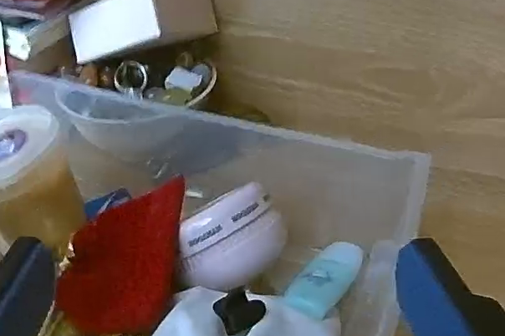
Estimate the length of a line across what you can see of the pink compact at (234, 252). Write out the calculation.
Physical span ≈ 3.8 cm
Edges: (204, 207), (253, 279)
Span in pixels = √((253 − 204)² + (279 − 207)²) = 87 px
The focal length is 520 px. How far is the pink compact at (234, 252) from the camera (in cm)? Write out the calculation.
Distance from the camera = focal length × physical span ÷ span in pixels = 520 × 3.8 ÷ 87 = 22.7 cm
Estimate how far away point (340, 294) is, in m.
0.219
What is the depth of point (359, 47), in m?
0.328
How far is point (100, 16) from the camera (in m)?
0.316
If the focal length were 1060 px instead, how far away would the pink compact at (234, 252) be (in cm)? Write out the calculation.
Distance from the camera = focal length × physical span ÷ span in pixels = 1060 × 3.8 ÷ 87 = 46.3 cm
